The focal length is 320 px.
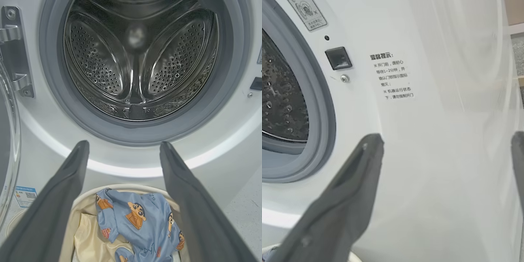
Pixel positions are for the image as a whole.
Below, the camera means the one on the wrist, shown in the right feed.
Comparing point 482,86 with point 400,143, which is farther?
point 482,86

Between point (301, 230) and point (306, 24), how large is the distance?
0.293 metres

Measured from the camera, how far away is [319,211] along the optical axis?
8.3 cm

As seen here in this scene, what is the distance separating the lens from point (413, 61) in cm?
28.6

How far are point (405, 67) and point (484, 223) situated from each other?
0.759ft

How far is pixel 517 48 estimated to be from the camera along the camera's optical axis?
41.87 inches

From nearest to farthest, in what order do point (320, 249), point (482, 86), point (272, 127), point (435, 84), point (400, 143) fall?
point (320, 249) → point (435, 84) → point (400, 143) → point (482, 86) → point (272, 127)

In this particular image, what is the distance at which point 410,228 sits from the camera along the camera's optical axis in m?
0.442

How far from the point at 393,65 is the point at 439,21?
0.068 metres

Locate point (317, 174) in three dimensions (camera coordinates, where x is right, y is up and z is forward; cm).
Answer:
(-10.5, -6.1, 49.1)

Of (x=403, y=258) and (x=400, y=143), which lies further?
(x=403, y=258)

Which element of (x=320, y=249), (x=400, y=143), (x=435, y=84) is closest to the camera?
(x=320, y=249)

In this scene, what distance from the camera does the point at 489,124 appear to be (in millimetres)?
454

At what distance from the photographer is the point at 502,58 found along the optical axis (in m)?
0.574

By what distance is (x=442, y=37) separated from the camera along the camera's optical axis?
1.033 ft

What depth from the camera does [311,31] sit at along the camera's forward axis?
335mm

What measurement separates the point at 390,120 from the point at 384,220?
169 millimetres

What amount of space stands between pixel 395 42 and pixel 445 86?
0.070 meters

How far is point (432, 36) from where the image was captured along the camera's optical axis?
0.972ft

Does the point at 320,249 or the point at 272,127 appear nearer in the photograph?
the point at 320,249

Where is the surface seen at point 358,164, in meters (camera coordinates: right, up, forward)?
(-0.010, -0.010, 0.098)

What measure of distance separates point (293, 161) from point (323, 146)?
0.274 ft

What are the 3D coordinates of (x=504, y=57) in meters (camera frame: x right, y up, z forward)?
(0.212, 0.141, 0.585)
